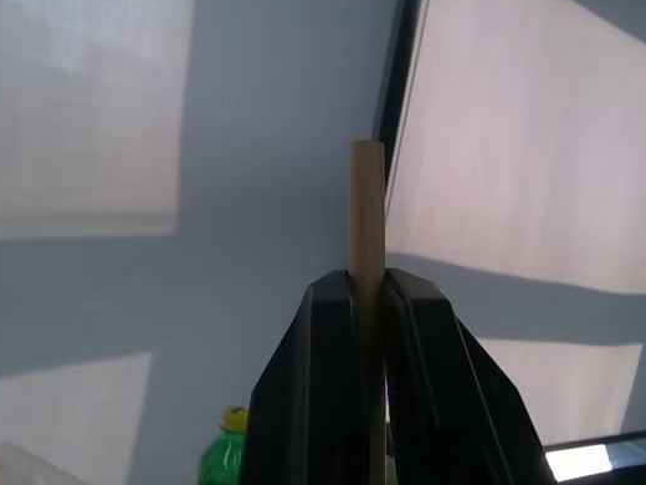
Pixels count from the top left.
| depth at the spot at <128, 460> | 73 centimeters |
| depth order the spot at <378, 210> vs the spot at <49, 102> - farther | the spot at <49, 102> |
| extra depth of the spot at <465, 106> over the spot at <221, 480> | 50 centimeters |
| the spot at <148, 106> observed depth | 66 centimeters |
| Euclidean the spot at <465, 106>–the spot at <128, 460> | 85 centimeters |
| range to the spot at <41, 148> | 60 centimeters |
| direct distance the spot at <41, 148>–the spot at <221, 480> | 45 centimeters |
